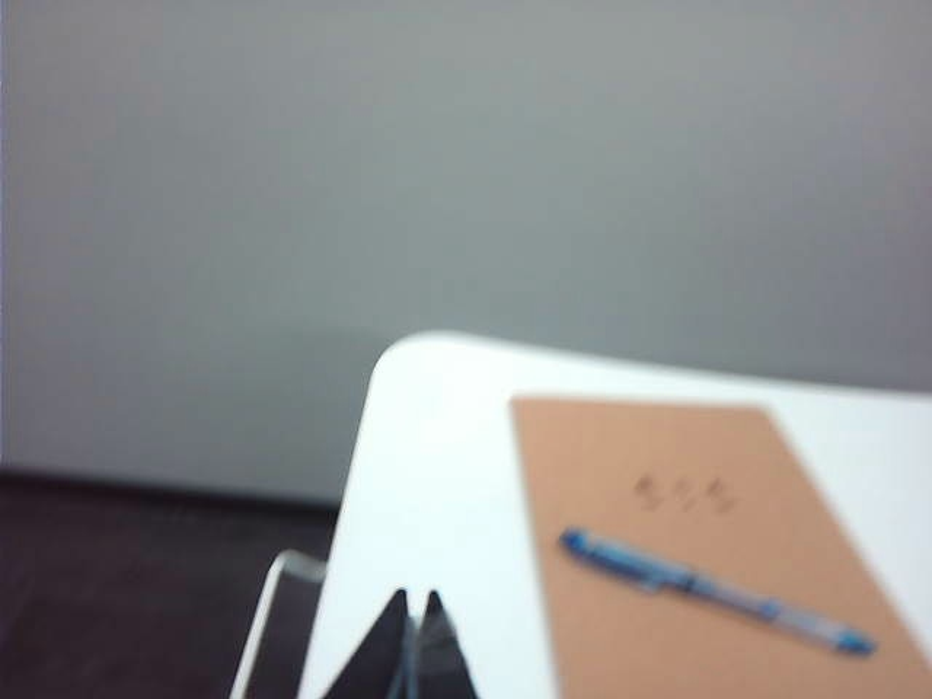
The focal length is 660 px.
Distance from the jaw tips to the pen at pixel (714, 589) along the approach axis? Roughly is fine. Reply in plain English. Something like 166 mm.
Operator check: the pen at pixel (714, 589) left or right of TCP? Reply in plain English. It's right for the pen at pixel (714, 589).
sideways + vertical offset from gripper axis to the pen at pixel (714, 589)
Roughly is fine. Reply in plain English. It's 123 mm right and 181 mm down.
